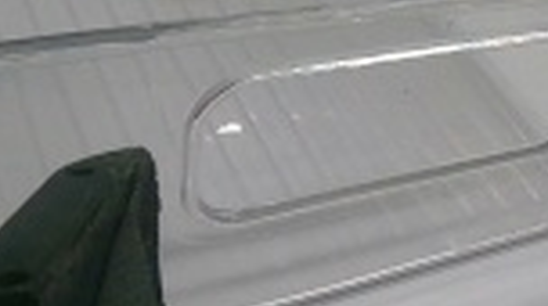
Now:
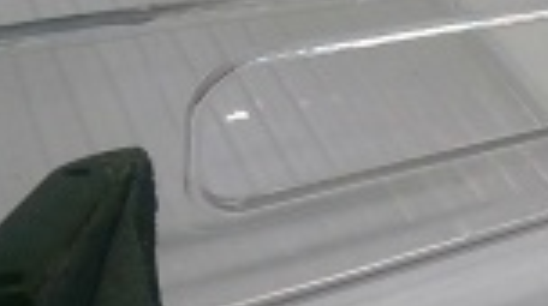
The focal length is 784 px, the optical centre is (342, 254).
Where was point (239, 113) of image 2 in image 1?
[233, 126]
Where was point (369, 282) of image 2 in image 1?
[360, 295]
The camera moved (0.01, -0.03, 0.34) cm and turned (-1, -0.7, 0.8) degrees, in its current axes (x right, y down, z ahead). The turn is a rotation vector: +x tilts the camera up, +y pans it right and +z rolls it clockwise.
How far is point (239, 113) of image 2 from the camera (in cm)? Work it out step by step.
In image 1: (233, 126)
Lens distortion: small
Without the rotation = (233, 126) rotated by (1, 0.7, -0.8) degrees = (241, 114)
Parallax in x = 241 - 239 = 2 px, too small to triangulate
Depth ~ 19.5 cm
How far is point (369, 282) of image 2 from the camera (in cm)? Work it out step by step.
In image 1: (360, 295)
Lens distortion: small
Without the rotation = (360, 295) rotated by (1, 0.7, -0.8) degrees = (370, 281)
Parallax in x = 370 - 369 = 1 px, too small to triangulate
Depth ~ 17.1 cm
